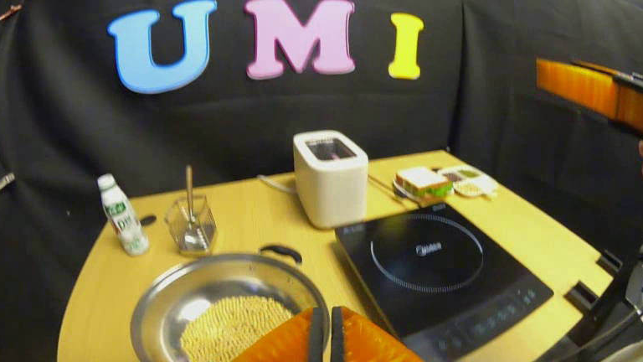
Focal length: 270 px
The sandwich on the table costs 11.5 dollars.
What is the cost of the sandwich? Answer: The sandwich costs 11.5 dollars.
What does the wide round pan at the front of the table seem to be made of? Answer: Shiny metal, likely stainless steel
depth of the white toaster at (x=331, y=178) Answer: 50.3 centimetres.
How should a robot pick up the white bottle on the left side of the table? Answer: Grip it gently around the middle of its body and keep it upright so it isn't squeezed or spilled.
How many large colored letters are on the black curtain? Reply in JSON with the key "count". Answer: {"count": 3}
